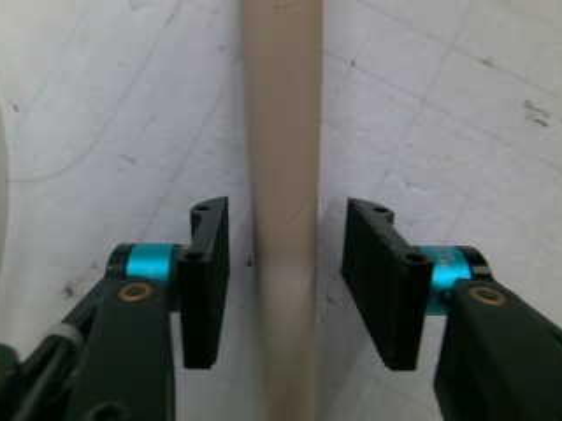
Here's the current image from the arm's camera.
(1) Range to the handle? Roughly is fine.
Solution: Around 8 centimeters.
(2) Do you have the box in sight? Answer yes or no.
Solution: No.
